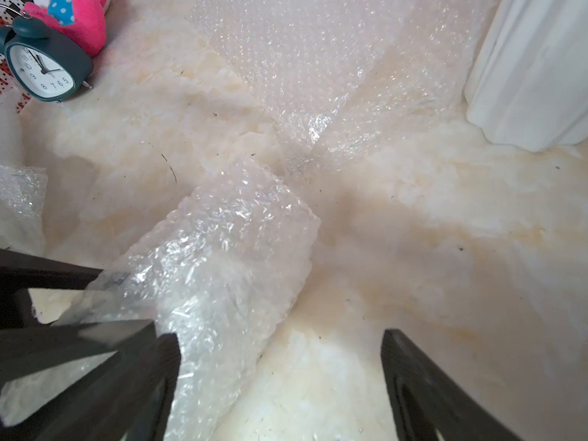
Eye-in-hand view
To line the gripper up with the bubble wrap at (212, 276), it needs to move 3.6 cm left.
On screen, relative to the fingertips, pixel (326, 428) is lower.
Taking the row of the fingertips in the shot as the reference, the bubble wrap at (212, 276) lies above it.
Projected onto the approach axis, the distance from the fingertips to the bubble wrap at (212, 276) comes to 4.5 cm.
